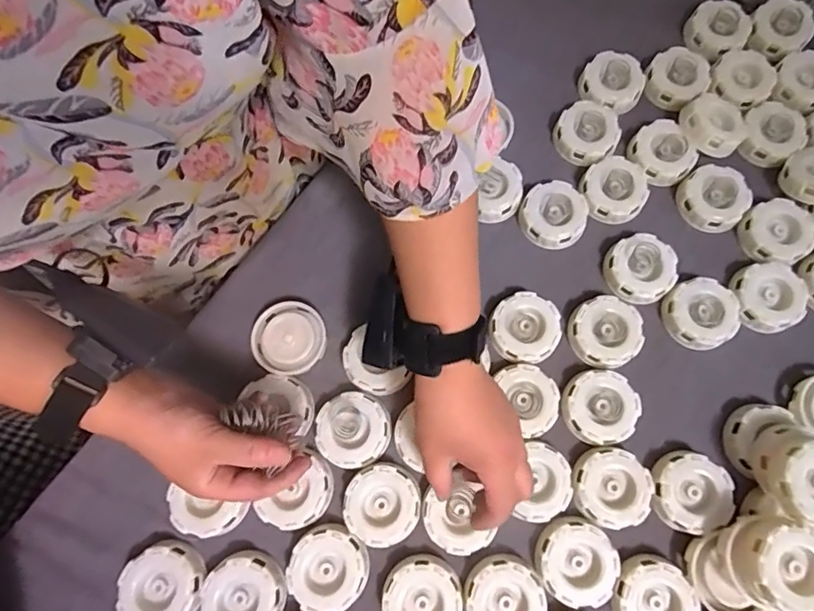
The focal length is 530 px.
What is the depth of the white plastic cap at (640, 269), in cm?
50.6
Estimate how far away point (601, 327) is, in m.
0.474
